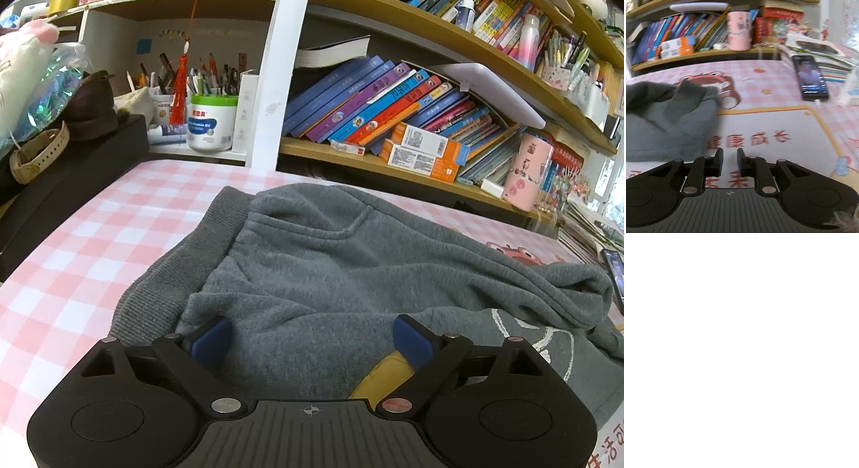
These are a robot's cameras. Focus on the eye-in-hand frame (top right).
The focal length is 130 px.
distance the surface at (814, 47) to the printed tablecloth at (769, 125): 36 centimetres
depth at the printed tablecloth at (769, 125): 23 centimetres
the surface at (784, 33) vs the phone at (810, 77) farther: The surface at (784, 33)
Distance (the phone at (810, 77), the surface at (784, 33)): 33 centimetres
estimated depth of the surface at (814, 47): 38 centimetres
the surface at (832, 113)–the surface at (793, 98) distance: 10 centimetres
